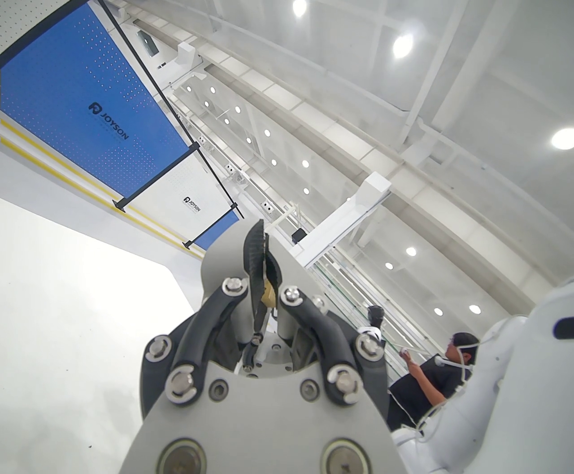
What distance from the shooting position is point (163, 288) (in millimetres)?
642

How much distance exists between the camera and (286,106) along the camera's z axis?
6360mm

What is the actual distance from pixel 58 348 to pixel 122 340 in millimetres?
117

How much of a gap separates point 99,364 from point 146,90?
7.329 ft

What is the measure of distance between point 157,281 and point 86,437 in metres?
0.456

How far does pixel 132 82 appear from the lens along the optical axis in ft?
5.444

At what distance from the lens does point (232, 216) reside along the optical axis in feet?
13.060

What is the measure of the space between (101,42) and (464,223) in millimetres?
6570

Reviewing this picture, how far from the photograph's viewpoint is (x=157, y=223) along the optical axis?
9.617ft

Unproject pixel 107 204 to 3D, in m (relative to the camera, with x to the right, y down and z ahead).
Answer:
(-1.660, -0.348, 2.112)

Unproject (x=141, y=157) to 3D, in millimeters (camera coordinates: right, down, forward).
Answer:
(-1336, -841, 2152)

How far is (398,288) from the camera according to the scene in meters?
6.999

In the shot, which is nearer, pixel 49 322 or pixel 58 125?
pixel 49 322

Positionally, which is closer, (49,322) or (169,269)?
(49,322)

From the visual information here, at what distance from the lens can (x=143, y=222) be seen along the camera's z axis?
264.4 cm

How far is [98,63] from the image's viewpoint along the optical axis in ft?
4.702

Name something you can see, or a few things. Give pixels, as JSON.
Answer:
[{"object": "key", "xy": [268, 289]}]

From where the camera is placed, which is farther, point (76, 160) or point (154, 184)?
point (154, 184)
